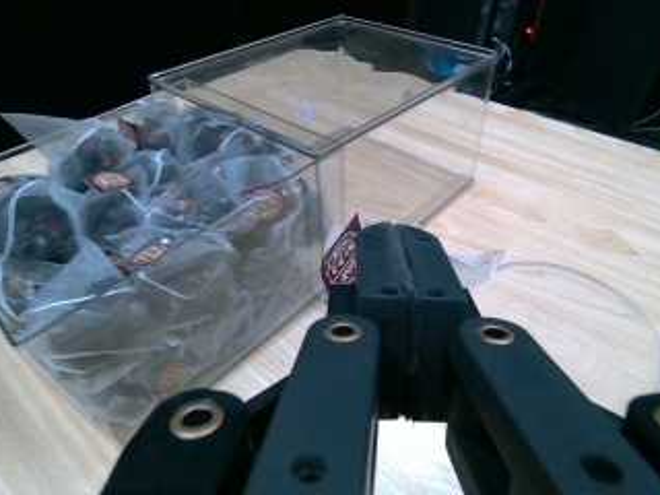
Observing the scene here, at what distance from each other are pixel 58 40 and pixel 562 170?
1.078 m

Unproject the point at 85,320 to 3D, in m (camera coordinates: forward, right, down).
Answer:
(0.171, -0.090, 0.027)

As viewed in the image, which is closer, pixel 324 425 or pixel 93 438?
pixel 324 425

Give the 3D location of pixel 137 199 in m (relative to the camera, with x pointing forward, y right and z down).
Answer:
(0.227, -0.095, -0.024)

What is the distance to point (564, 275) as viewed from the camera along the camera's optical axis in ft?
0.991

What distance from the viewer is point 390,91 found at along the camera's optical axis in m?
0.400

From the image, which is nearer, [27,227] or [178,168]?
[27,227]

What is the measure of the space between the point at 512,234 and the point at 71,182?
0.292m

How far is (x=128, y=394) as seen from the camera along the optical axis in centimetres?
20.7

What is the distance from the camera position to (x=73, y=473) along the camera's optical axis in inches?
8.63

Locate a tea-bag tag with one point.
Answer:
[343,254]

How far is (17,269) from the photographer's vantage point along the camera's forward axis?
223mm

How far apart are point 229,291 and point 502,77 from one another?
1.899m

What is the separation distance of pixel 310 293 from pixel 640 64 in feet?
5.169

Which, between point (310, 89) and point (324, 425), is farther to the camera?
point (310, 89)

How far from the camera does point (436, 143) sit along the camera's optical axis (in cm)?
30.4

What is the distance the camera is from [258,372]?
0.256 metres

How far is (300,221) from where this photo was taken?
0.798 feet
